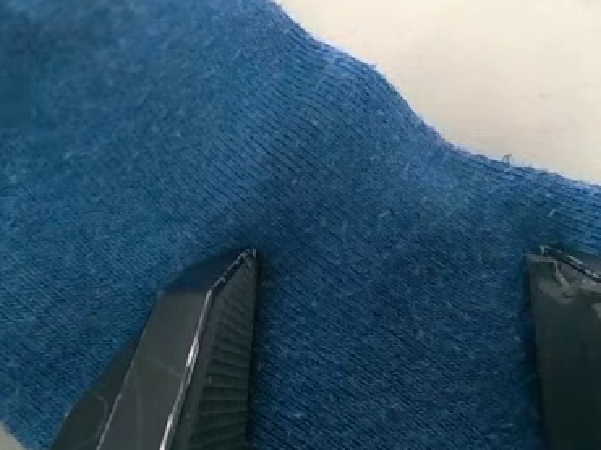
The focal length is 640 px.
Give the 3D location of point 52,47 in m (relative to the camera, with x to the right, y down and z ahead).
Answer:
(-0.040, -0.029, 0.104)

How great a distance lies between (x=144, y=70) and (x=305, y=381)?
0.06 meters

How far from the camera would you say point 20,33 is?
0.343ft

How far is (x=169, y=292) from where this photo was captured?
8.2 cm

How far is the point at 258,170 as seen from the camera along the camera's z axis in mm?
99

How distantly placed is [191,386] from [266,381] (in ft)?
0.08

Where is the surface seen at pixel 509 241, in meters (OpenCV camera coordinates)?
(0.031, 0.003, 0.093)

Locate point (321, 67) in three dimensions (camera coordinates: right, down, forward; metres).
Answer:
(0.004, -0.026, 0.103)

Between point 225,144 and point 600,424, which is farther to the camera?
point 225,144

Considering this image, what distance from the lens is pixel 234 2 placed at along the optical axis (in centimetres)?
10.9

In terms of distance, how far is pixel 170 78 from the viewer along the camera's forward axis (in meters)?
0.10

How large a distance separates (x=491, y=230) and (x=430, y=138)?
0.058 ft

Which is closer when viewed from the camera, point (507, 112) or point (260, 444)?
point (260, 444)

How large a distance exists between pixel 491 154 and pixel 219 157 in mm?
49

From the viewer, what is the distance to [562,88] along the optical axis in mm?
118

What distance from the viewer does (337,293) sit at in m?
0.09

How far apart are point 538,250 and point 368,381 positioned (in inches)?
1.24

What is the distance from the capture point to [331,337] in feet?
0.30

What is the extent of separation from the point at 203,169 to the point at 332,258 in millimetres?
24

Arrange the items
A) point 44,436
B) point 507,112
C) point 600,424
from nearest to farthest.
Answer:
point 600,424 < point 44,436 < point 507,112

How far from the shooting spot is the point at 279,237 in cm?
9.7

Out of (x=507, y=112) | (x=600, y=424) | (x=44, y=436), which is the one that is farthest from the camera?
(x=507, y=112)

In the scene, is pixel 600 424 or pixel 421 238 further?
pixel 421 238
